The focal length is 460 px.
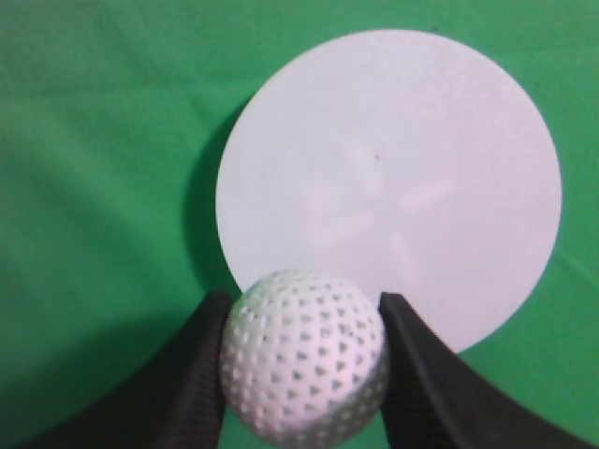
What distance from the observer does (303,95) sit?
0.160 metres

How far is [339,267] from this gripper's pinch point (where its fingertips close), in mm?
54

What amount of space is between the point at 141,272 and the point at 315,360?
12.8cm

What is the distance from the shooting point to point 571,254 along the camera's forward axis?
16.3 centimetres

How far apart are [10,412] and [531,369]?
23.2 centimetres

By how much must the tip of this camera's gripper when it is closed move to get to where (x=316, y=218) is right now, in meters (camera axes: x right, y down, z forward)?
(0.004, -0.028, 0.049)

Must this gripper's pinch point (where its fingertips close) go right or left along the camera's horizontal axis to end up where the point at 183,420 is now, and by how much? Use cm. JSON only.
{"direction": "left", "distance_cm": 1.9}

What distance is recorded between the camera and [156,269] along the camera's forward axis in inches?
7.64

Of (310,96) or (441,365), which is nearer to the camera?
(441,365)

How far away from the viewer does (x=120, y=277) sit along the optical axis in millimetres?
198

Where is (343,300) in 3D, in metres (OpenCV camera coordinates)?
(0.009, 0.019, 0.097)

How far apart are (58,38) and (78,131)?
0.120 feet

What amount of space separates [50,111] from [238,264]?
0.101 metres

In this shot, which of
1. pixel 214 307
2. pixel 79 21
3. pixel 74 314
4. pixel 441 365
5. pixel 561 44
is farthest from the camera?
pixel 74 314

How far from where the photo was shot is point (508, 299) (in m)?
0.168

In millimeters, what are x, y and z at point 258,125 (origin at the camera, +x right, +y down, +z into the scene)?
(-15, -30, 163)

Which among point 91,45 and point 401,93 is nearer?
point 401,93

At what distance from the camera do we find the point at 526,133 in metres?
0.155

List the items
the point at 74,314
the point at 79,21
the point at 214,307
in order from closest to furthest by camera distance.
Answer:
the point at 214,307 < the point at 79,21 < the point at 74,314

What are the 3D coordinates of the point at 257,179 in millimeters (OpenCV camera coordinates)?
(-15, -11, 168)

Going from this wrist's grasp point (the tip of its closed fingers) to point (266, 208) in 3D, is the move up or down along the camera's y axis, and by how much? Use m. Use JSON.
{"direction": "up", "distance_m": 0.032}

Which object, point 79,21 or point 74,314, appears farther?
point 74,314

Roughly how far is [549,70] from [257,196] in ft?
0.354

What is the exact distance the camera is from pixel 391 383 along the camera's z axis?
9.8 cm

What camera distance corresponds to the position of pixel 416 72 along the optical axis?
0.155m

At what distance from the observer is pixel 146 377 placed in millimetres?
78

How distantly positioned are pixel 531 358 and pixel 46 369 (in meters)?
0.206
